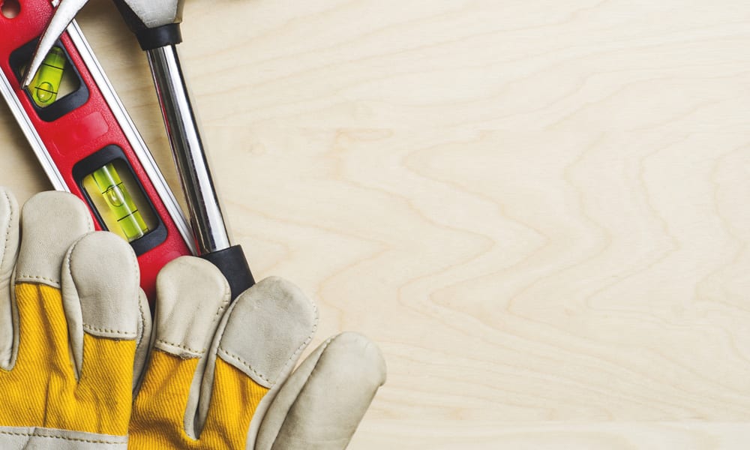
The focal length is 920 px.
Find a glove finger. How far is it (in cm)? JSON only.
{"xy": [102, 326], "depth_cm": 39.0}
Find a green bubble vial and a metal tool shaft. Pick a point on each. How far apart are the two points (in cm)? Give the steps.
Green bubble vial: pixel (120, 202), depth ≈ 42.2 cm
Metal tool shaft: pixel (188, 151), depth ≈ 40.7 cm
Gap across the image ≈ 4.1 cm
Depth gap = 42.2 − 40.7 = 1.5 cm
Distance = √(gap across the image² + depth gap²) = √(4.1² + 1.5²) = 4.4 cm
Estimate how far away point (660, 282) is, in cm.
43.5
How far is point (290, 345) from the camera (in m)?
0.392
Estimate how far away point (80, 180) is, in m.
0.420
